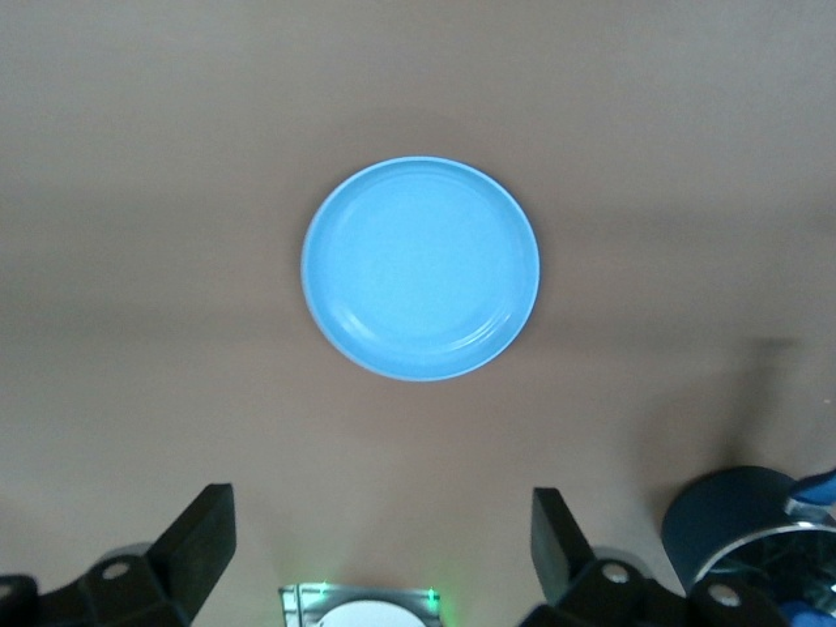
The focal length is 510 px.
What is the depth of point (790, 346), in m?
0.471
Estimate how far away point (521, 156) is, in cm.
40.8
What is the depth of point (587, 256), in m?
0.441
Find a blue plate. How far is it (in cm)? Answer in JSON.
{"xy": [422, 261], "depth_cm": 44.2}
